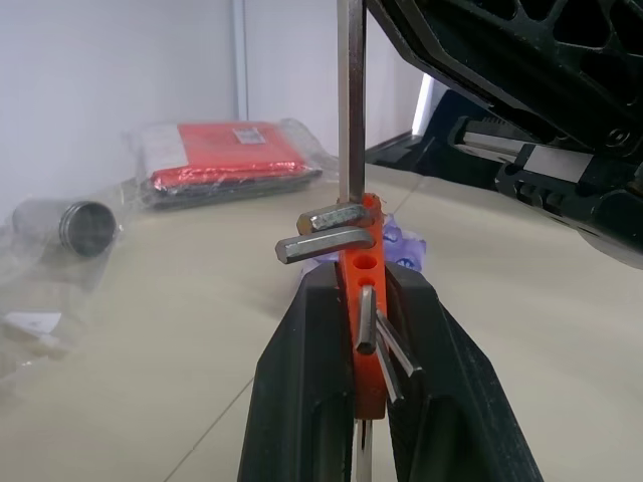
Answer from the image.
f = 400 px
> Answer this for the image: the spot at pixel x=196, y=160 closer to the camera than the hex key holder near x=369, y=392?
no
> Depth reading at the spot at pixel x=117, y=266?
39.3cm
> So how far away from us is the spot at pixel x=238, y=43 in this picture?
91.0cm
